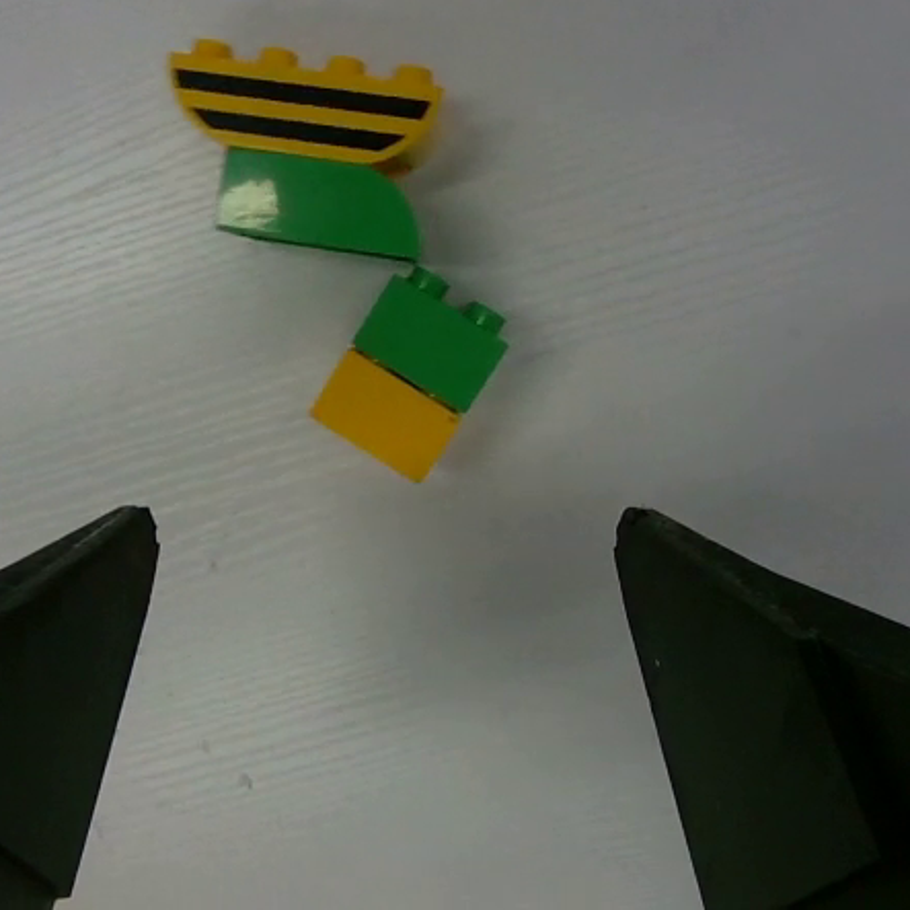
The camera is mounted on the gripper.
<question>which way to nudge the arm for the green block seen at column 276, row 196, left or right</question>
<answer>left</answer>
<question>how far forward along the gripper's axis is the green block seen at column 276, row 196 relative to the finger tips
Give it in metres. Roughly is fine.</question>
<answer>0.08 m</answer>
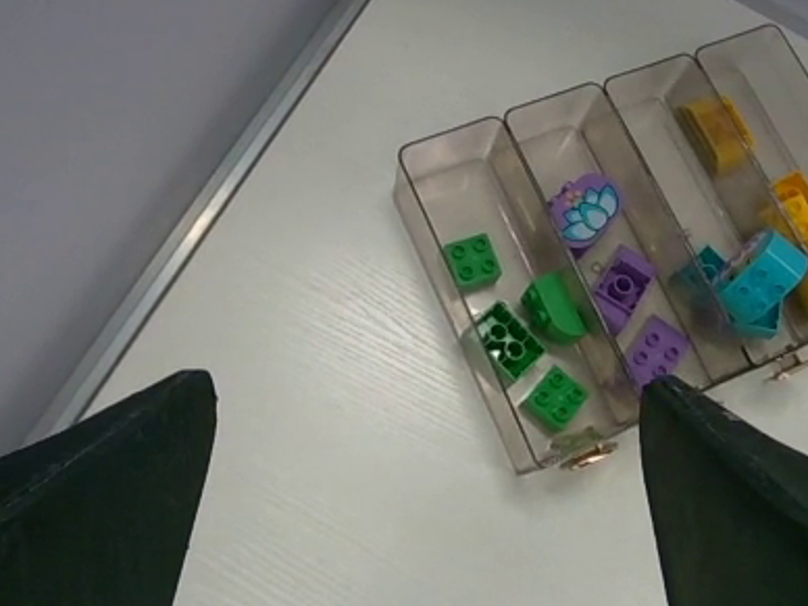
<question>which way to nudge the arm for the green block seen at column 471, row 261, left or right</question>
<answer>right</answer>
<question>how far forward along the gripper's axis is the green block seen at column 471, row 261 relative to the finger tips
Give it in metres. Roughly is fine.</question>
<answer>0.29 m</answer>
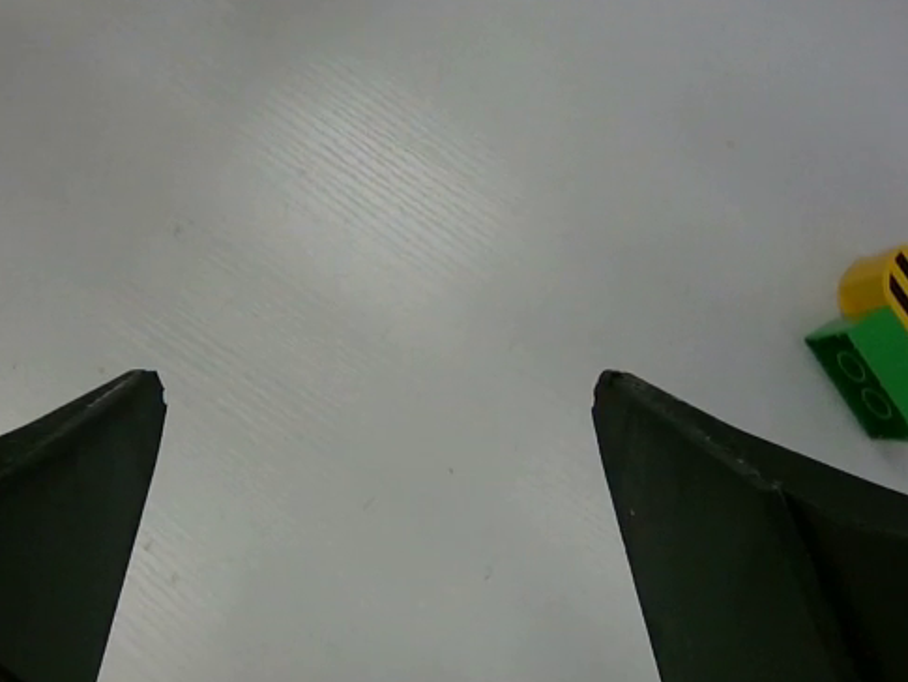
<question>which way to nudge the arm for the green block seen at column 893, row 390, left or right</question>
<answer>right</answer>
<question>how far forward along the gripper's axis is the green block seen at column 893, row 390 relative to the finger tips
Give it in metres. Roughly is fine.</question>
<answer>0.06 m</answer>
